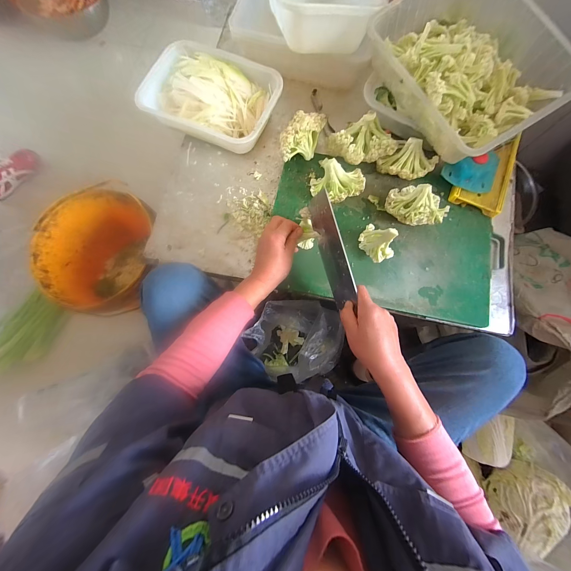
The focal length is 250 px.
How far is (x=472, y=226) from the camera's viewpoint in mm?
516

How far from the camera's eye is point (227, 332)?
0.394 meters

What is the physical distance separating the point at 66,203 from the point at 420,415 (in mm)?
872

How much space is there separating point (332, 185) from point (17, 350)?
112.6cm

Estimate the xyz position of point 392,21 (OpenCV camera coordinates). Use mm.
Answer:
(194, -482, 455)

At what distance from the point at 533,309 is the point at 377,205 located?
0.428m

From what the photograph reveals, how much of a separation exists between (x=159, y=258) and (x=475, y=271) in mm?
655

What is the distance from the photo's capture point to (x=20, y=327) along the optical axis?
33.41 inches

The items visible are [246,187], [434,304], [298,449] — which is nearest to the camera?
[298,449]

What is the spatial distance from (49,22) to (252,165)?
1.490 m

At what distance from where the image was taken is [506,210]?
556 millimetres

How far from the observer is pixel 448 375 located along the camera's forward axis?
0.439 metres

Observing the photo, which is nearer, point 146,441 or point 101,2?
point 146,441

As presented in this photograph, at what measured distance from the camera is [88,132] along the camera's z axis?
119.1cm

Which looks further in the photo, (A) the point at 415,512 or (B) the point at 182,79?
(B) the point at 182,79

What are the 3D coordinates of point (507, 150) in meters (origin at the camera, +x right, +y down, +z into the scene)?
(0.482, -0.294, 0.543)

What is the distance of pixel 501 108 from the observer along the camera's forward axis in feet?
1.469

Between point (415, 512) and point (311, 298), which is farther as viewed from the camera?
point (311, 298)

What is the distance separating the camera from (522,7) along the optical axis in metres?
0.431

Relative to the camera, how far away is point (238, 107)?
55.3cm

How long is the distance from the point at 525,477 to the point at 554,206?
84.0cm

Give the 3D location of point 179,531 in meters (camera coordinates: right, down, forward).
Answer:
(-0.072, 0.166, 0.169)

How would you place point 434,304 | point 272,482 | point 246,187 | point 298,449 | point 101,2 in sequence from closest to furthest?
point 272,482 → point 298,449 → point 434,304 → point 246,187 → point 101,2
